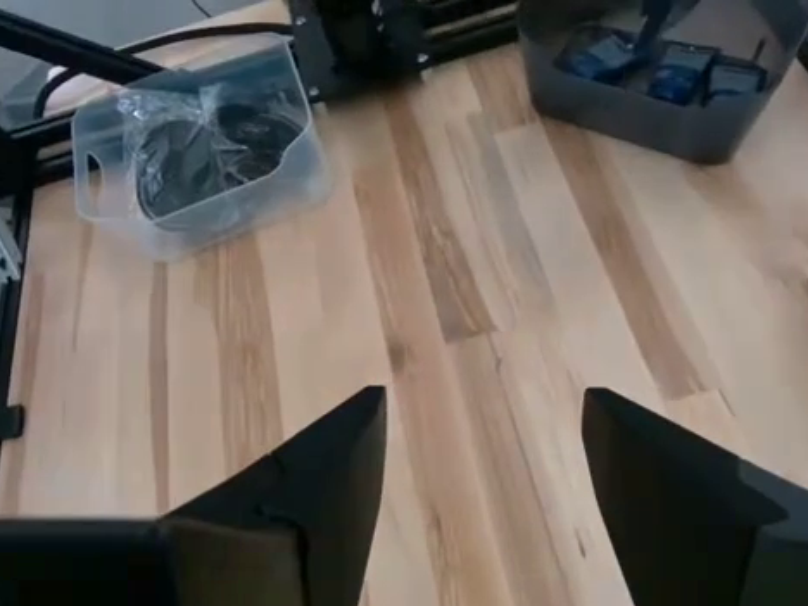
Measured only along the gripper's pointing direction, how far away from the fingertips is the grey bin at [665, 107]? 0.365 m
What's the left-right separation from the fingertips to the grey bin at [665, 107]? right: 0.168 m
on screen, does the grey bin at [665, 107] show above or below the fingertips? above
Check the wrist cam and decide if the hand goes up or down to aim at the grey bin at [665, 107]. up
